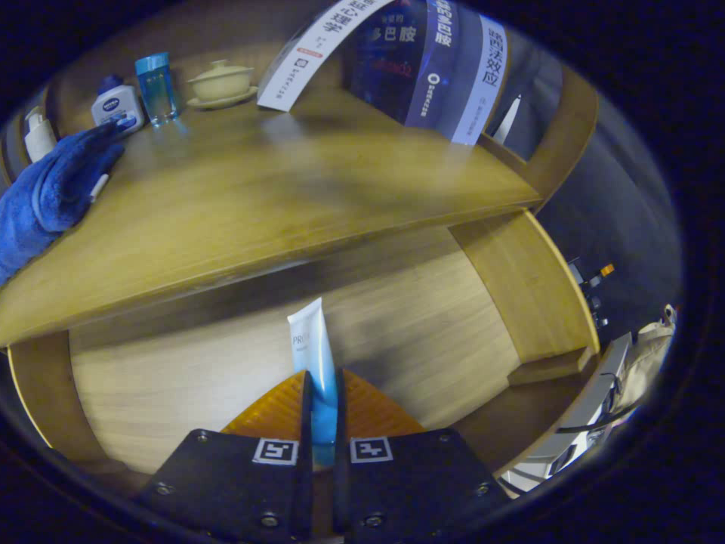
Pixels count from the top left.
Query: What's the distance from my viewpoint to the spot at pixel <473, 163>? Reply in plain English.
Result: The camera is 18.0 centimeters from the spot at pixel <473, 163>.
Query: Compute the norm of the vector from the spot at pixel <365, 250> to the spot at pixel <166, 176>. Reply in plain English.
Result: Roughly 19.3 centimeters.
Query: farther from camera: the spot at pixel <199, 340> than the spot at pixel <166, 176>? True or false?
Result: true
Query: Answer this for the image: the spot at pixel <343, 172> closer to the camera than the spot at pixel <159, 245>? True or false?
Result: false
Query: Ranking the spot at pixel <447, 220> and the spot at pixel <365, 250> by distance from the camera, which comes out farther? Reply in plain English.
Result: The spot at pixel <365, 250> lies farther out.
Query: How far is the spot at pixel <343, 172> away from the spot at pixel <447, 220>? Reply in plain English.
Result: ~6.9 centimeters
